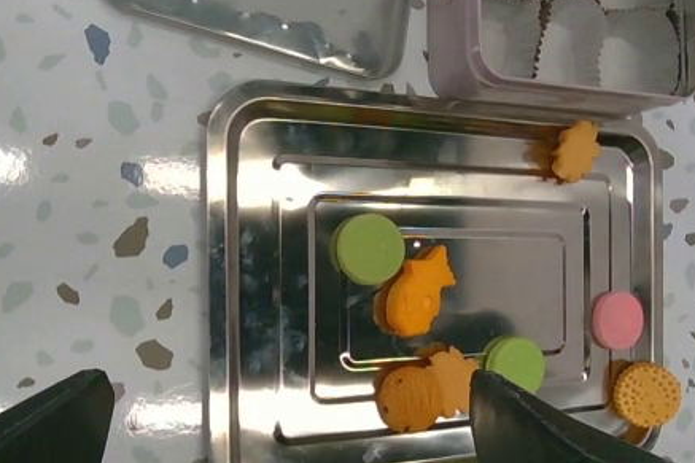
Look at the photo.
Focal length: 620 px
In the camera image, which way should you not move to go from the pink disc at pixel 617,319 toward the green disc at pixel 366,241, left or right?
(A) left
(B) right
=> B
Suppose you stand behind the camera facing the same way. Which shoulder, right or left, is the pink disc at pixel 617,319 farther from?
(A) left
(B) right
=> A
